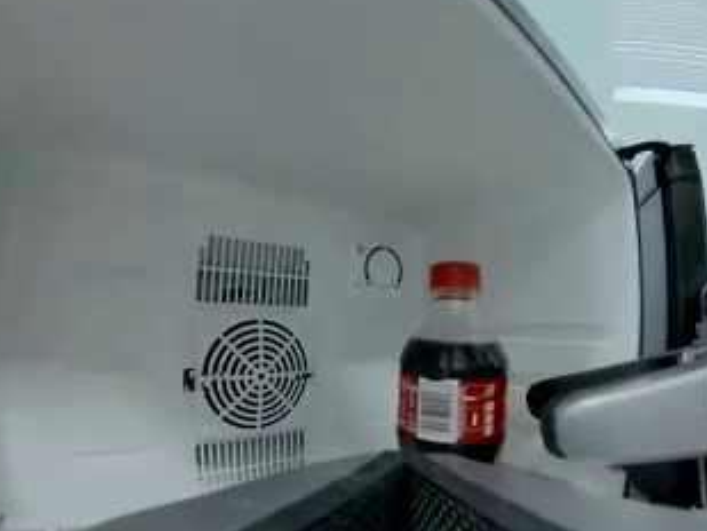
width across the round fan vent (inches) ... 3.2
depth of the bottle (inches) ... 6.5
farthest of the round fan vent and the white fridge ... round fan vent
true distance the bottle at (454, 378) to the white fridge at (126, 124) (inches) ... 8.5
